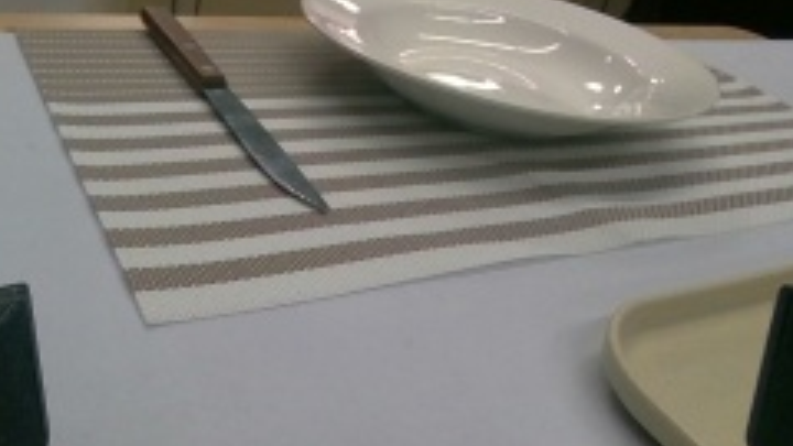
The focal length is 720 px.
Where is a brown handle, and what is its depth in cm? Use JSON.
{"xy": [186, 54], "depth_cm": 35.2}
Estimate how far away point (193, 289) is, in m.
0.216
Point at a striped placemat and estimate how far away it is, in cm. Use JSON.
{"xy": [480, 206], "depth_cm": 28.5}
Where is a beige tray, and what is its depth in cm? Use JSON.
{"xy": [715, 381], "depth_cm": 21.4}
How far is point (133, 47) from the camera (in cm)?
37.2
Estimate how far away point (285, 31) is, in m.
0.435
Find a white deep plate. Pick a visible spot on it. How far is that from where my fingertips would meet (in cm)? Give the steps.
Where the fingertips would meet: at (384, 310), depth ≈ 11.2 cm
White deep plate: at (503, 51), depth ≈ 42.4 cm
Forward = object depth − fingertip depth = 42.4 − 11.2 = 31.2 cm
Right of the fingertips ≈ 9.9 cm
Down from the fingertips ≈ -14.8 cm
Total distance = √(forward² + right² + down²) = √(31.2² + 9.9² + (-14.8)²) = 35.9 cm
